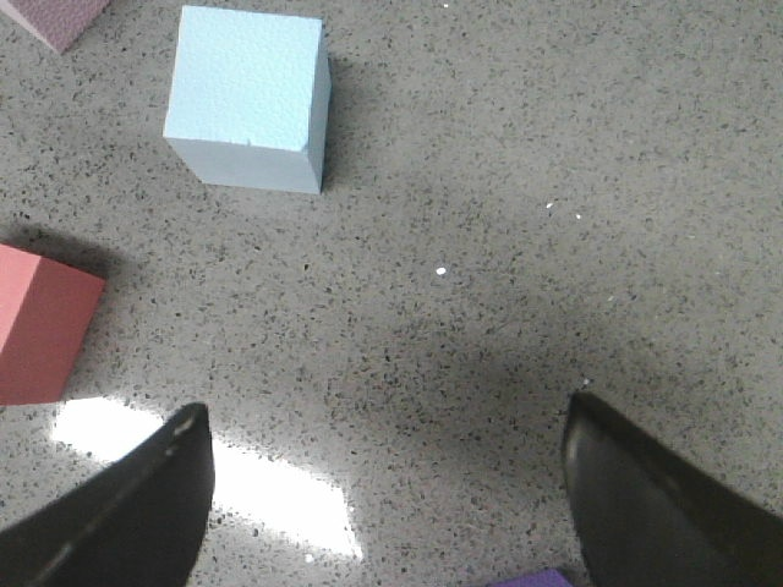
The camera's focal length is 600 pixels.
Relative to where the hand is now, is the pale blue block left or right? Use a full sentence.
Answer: Horizontally, the pale blue block is offset from the gripper to the left.
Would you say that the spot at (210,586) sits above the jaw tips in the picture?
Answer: No.
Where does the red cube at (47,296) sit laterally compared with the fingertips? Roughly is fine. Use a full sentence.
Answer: I need to move sideways to line up with the red cube at (47,296), and the move is 15 cm left.
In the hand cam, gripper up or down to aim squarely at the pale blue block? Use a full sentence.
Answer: To point straight at the pale blue block, the robot's hand shifts in its camera picture up.
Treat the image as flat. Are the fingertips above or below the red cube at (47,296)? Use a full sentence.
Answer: The fingertips appear below the red cube at (47,296) in the image.
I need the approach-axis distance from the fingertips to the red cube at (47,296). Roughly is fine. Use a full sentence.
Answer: Measured along the approach axis, the fingertips are short of the red cube at (47,296) by 14 cm.
